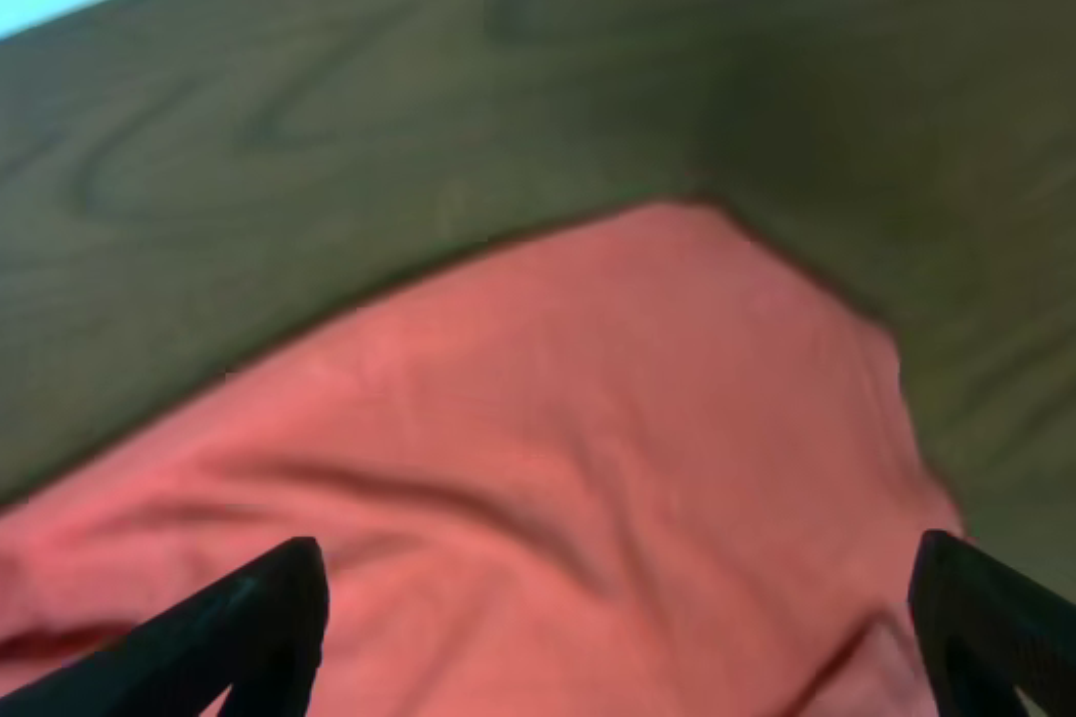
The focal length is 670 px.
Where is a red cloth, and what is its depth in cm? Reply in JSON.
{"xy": [576, 490], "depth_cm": 29.0}
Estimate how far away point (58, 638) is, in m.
0.319
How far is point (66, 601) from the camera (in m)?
0.321
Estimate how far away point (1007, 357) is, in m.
0.269
